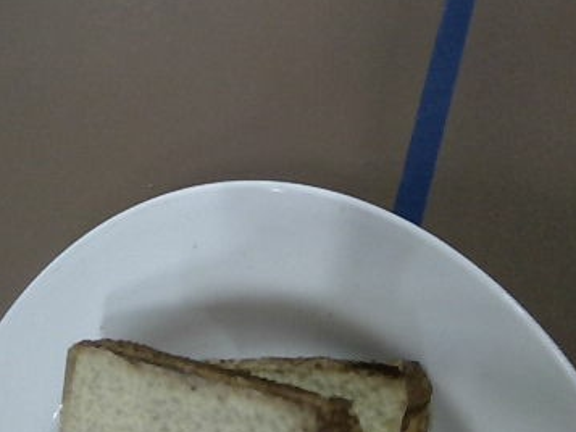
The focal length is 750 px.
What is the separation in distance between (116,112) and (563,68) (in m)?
0.174

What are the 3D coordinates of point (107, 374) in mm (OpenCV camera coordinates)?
(-51, 44, 208)

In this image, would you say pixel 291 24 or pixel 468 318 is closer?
pixel 468 318

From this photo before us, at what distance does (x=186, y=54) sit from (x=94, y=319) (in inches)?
4.52

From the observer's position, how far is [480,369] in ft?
0.624

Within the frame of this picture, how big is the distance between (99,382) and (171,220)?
0.184ft

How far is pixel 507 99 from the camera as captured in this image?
0.236 meters

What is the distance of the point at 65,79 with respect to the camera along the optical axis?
328 millimetres

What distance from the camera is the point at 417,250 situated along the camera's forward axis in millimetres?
198

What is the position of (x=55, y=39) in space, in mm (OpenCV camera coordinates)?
(-108, -82, 337)

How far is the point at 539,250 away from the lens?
221 millimetres

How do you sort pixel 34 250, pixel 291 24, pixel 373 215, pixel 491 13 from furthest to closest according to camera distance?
pixel 34 250 > pixel 291 24 > pixel 491 13 > pixel 373 215

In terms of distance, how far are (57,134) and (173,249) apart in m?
0.114

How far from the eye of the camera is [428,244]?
0.641 feet

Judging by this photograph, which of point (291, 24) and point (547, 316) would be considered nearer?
point (547, 316)

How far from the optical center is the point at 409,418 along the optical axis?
0.641 ft

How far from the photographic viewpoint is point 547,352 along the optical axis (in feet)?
0.581

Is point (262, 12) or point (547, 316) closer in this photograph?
point (547, 316)

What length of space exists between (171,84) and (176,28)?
2.6cm

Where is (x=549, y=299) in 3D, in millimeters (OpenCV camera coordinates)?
(73, 23, 217)

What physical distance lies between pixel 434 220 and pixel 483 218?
1.5 cm

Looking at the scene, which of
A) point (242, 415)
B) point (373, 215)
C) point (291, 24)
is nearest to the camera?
point (242, 415)

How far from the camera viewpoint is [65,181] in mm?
313
